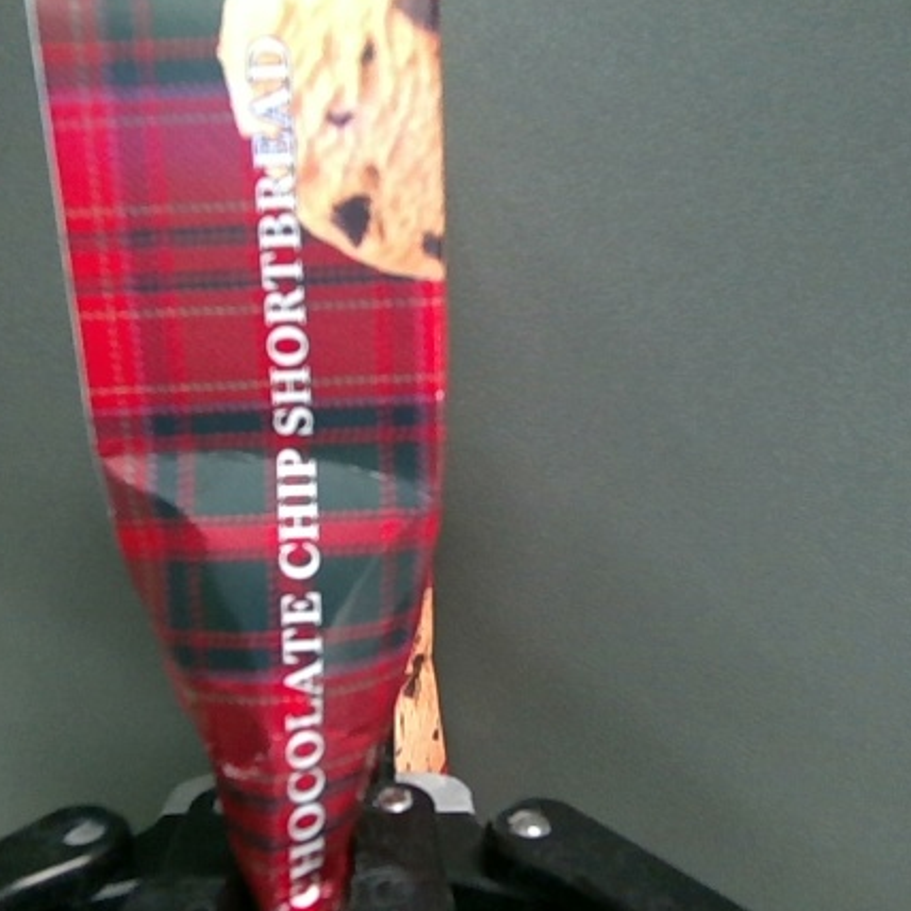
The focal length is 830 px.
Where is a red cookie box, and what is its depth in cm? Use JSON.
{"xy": [267, 407], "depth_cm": 8.3}
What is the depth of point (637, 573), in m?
0.179
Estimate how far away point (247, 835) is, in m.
0.095
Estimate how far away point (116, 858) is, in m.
0.107
